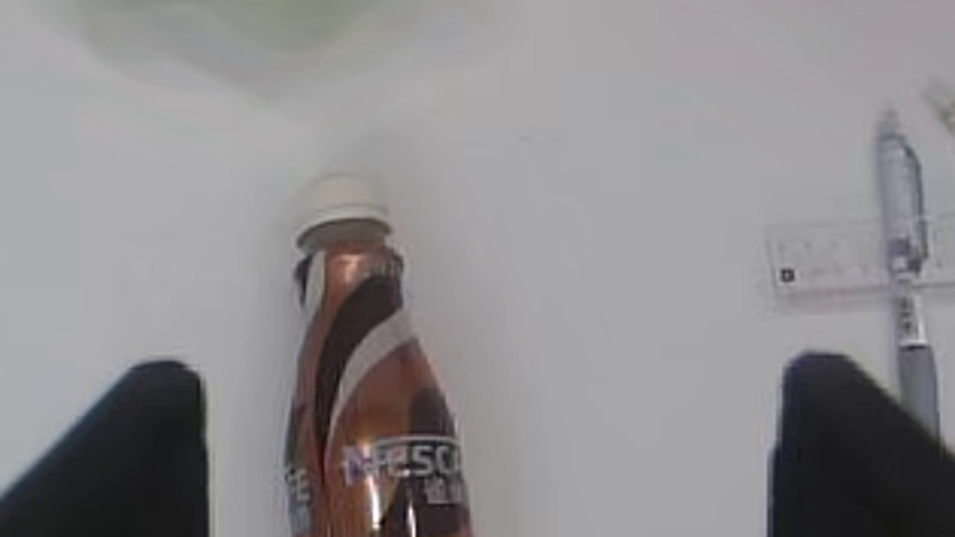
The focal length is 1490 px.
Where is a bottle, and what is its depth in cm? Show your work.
Location: (380, 456)
Edges: (286, 447), (454, 429)
Apparent span = sqrt((454 - 286)^2 + (447 - 429)^2) = 169 px
Real span ≈ 5.4 cm
Distance from the camera = focal length * real span / apparent span = 1490 * 5.4 / 169 = 47.6 cm
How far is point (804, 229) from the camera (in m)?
0.571
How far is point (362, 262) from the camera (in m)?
0.502
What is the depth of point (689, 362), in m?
0.547
